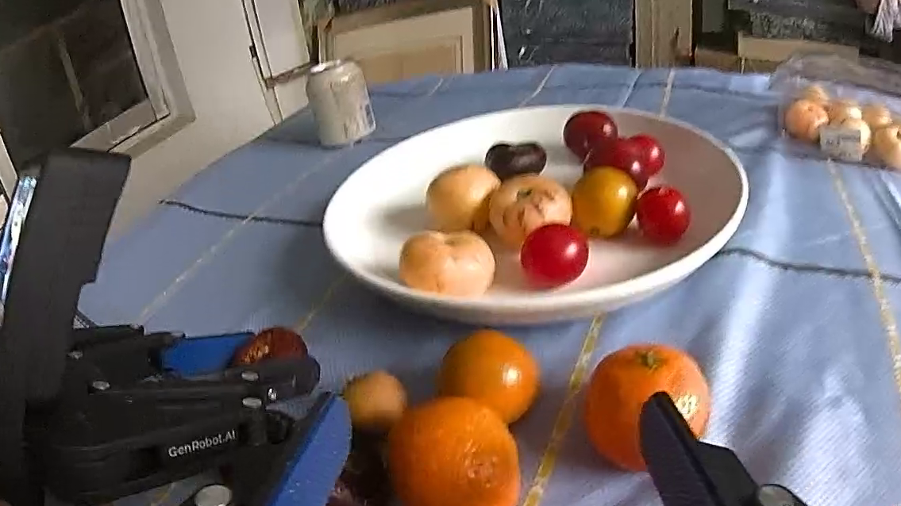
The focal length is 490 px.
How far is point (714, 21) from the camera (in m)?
1.140
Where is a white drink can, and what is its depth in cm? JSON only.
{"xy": [339, 103], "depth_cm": 46.7}
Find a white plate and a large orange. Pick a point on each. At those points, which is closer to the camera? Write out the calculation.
White plate: pixel (374, 210), depth ≈ 31.7 cm
Large orange: pixel (489, 368), depth ≈ 17.5 cm
Depths: 17.5 < 31.7
Answer: large orange
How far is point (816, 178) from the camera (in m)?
0.305
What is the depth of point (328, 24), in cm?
143.1
